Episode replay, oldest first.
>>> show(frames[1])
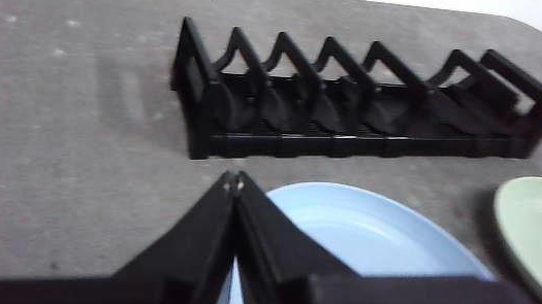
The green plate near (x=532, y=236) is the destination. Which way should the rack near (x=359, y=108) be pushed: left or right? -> right
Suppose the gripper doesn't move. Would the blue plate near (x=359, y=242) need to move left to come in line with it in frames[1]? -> yep
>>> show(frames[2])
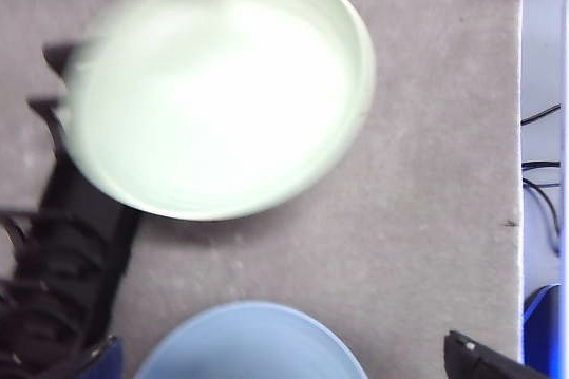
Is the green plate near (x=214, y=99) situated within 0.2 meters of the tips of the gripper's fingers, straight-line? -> nope
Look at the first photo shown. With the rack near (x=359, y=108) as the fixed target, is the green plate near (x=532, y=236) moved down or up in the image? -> up
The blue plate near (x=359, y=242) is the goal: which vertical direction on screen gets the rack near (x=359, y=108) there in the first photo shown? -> down
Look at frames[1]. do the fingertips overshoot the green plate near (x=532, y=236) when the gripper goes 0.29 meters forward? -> yep
